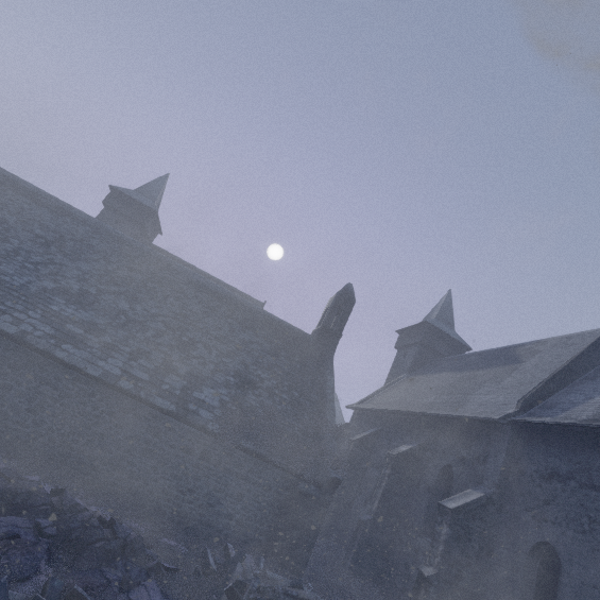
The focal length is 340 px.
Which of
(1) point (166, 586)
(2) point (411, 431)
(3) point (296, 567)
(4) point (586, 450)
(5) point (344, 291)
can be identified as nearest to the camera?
(1) point (166, 586)

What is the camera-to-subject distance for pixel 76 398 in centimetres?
1036

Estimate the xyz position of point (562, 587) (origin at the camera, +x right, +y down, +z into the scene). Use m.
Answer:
(6.23, 6.85, 7.60)

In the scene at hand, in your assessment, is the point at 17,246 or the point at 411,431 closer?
the point at 17,246

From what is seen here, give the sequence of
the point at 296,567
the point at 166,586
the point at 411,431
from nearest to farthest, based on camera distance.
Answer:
the point at 166,586 < the point at 296,567 < the point at 411,431

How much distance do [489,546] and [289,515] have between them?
601 cm

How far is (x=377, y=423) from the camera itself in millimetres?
19323

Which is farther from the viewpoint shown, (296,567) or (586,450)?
(296,567)

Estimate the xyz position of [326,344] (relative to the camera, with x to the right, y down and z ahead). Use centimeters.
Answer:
(148, 251, 1854)

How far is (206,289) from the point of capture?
18099 millimetres

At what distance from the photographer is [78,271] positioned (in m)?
14.1

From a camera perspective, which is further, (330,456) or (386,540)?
(386,540)

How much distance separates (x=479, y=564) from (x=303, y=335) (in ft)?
40.1

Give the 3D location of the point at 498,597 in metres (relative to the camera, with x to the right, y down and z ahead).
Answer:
(5.41, 8.12, 8.78)

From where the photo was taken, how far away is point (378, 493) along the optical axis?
13728mm

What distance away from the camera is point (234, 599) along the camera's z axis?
6.86 m

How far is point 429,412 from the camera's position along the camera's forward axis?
47.6 feet

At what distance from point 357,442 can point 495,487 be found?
865 centimetres

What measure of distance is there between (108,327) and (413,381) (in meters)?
17.8

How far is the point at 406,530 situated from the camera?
1273 centimetres

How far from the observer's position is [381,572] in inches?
499

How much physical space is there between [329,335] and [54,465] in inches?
504

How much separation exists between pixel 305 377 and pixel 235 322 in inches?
170
